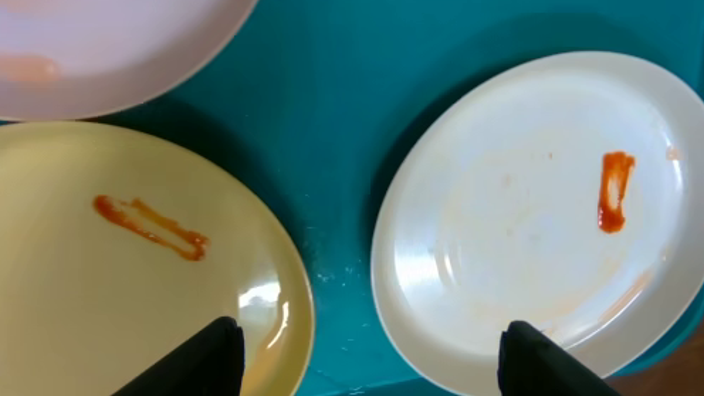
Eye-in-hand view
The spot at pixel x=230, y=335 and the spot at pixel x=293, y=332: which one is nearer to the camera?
the spot at pixel x=230, y=335
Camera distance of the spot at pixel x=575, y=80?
around 203 millimetres
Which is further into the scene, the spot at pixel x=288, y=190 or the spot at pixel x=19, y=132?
the spot at pixel x=288, y=190
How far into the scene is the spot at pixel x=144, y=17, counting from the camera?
around 178 millimetres
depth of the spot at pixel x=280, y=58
around 194 millimetres
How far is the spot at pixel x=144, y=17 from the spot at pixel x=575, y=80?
around 184 millimetres
